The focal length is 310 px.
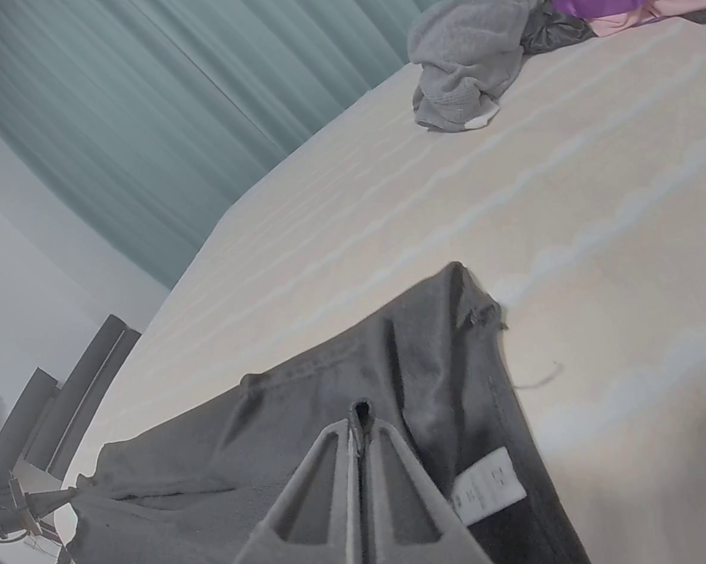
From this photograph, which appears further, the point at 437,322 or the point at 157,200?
the point at 157,200

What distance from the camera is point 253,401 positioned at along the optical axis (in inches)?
8.08

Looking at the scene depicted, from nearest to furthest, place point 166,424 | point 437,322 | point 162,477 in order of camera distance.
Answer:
point 437,322, point 162,477, point 166,424

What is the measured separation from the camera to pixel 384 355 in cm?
16.3

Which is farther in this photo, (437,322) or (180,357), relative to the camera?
(180,357)

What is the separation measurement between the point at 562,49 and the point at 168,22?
5.746 ft

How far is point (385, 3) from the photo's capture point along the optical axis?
1070mm

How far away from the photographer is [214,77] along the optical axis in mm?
1302

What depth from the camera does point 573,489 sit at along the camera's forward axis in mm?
81

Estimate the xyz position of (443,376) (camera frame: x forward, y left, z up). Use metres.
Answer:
(0.135, -0.041, -0.043)

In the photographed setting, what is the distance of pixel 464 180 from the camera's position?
245 mm

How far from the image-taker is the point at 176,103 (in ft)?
4.560

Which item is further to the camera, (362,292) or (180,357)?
(180,357)

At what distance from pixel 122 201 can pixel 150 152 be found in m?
0.519

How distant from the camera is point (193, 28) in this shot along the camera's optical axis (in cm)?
111.9

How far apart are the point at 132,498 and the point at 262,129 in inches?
65.34

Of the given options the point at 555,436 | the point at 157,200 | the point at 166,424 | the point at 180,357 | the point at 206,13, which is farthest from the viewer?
the point at 157,200

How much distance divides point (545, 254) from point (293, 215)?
44.2 centimetres

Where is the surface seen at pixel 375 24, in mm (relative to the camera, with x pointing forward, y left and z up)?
(1135, -104, 1174)

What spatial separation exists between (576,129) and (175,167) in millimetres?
2038

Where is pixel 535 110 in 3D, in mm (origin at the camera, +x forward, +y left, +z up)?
(237, -171, 158)

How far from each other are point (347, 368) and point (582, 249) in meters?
0.145

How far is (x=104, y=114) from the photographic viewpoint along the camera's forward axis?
140.6 cm
